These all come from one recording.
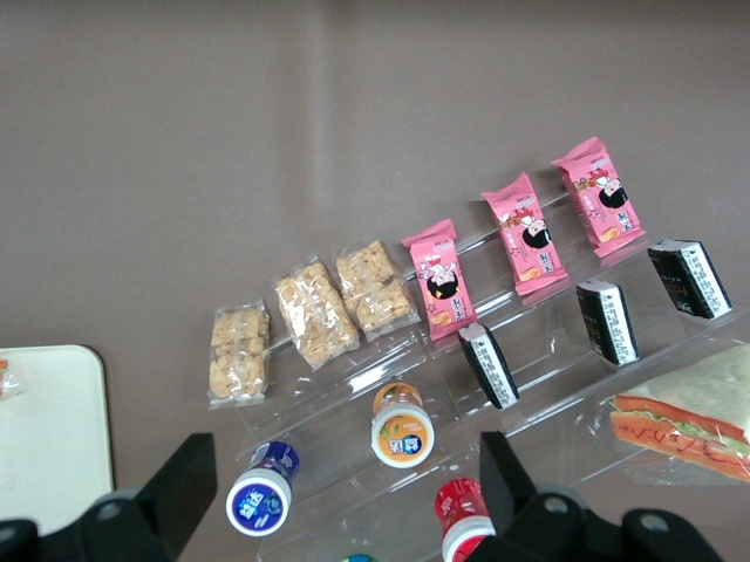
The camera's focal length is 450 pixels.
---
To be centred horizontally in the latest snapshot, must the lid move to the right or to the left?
right

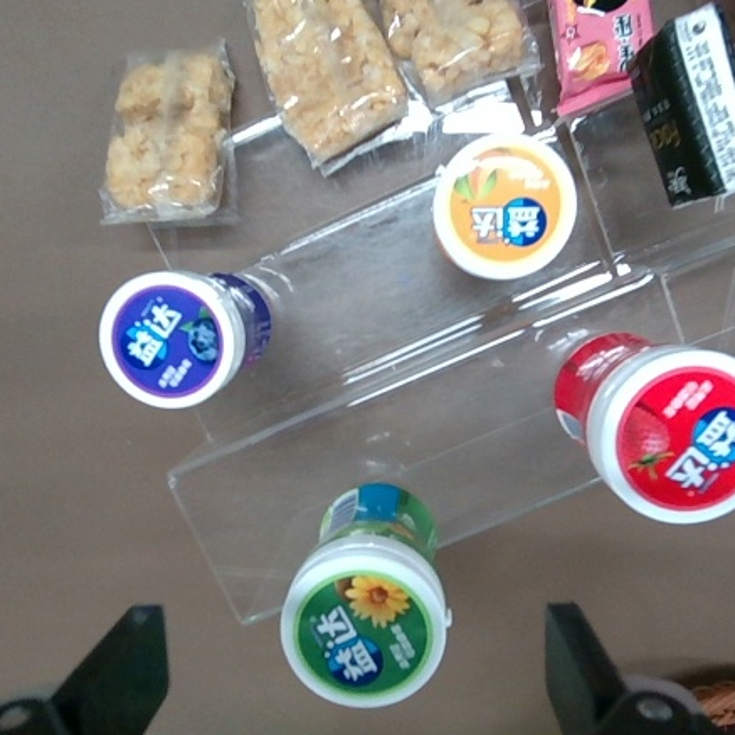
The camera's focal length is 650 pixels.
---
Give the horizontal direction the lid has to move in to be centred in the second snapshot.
left

